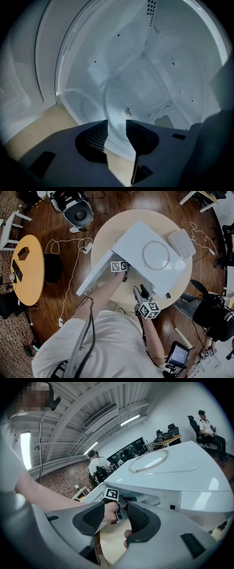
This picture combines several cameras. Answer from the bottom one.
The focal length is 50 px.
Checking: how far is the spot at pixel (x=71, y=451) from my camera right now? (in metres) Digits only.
2.42
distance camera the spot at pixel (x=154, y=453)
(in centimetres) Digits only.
22
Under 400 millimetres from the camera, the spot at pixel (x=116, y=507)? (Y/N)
Y
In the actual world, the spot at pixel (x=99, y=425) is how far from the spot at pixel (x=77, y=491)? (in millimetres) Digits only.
3473
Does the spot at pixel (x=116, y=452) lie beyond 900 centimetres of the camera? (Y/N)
N
